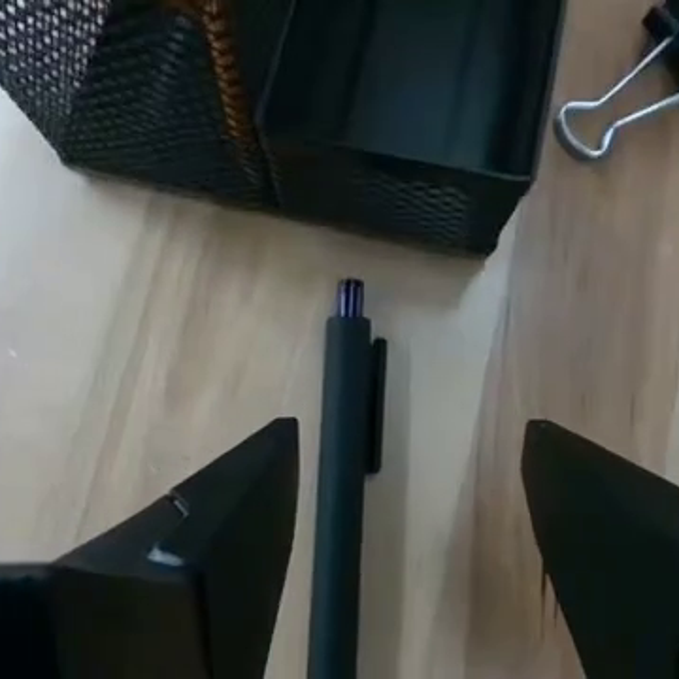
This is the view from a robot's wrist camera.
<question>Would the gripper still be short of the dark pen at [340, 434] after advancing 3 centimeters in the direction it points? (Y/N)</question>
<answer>N</answer>
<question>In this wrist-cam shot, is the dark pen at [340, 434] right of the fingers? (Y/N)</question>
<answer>N</answer>
